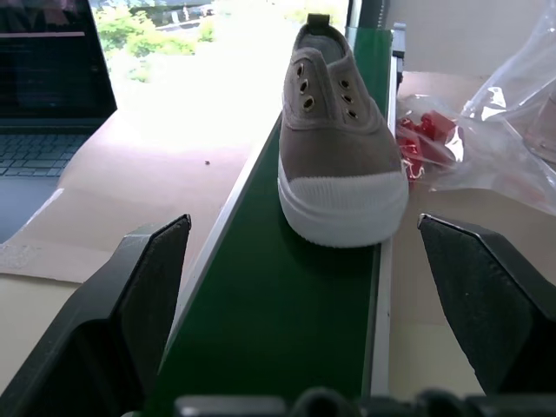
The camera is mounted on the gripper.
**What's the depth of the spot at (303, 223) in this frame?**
approx. 0.167 m

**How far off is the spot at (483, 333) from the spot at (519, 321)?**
approx. 0.011 m

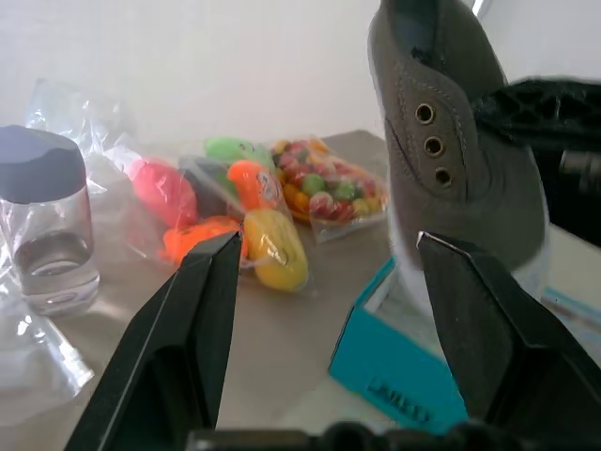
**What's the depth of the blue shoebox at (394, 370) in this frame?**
approx. 0.265 m

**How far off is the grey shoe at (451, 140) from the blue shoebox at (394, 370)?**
approx. 0.188 m

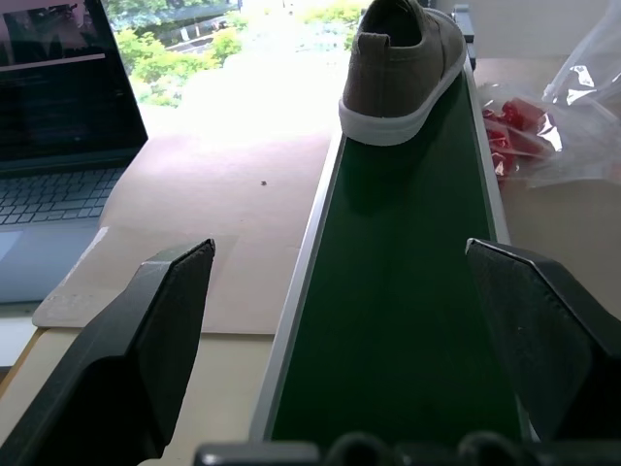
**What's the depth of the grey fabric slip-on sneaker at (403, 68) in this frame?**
approx. 0.204 m

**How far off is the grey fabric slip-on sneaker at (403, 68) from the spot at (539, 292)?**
approx. 0.167 m

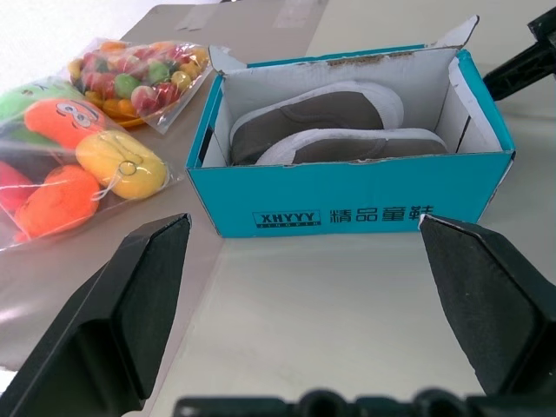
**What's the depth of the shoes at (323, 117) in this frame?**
approx. 0.296 m

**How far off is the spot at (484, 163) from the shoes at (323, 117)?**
approx. 0.134 m

